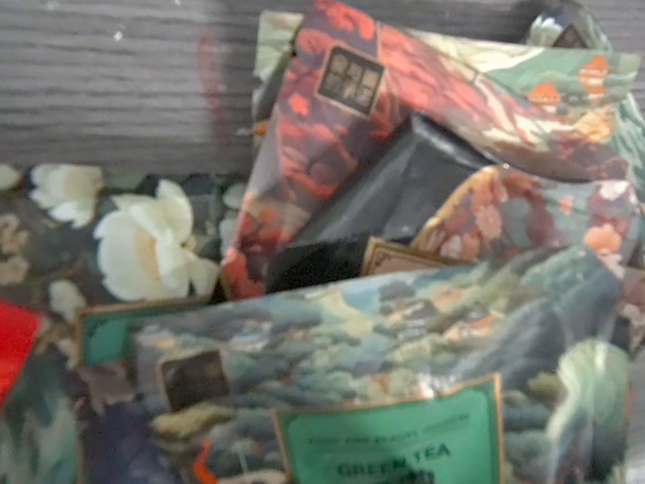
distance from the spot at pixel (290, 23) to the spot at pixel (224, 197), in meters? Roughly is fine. About 0.03 m
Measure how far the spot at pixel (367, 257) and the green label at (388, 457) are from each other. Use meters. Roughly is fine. About 0.03 m
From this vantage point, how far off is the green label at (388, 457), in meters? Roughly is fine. About 0.08 m
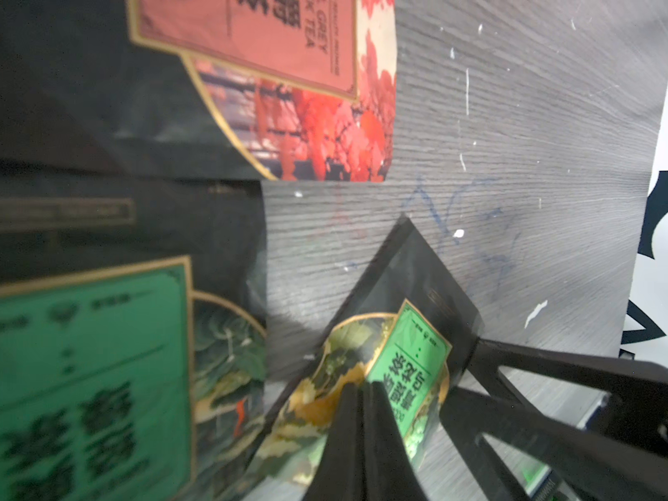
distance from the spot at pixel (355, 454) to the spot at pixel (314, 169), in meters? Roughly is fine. About 0.07 m
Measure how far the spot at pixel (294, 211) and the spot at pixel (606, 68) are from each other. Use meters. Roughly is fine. About 0.25 m
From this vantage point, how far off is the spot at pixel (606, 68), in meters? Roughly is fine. About 0.18 m
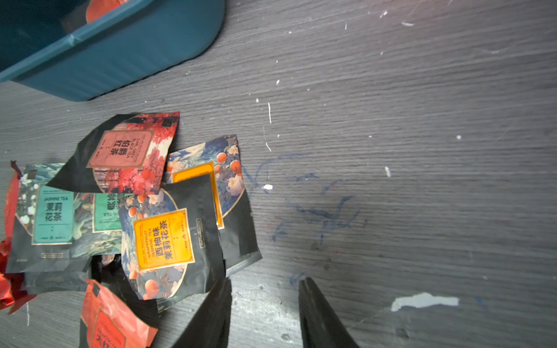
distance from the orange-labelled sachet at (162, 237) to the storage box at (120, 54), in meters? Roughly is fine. About 0.14 m
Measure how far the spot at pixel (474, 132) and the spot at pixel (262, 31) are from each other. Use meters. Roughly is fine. About 0.17 m
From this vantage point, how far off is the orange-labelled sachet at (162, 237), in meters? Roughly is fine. About 0.14 m
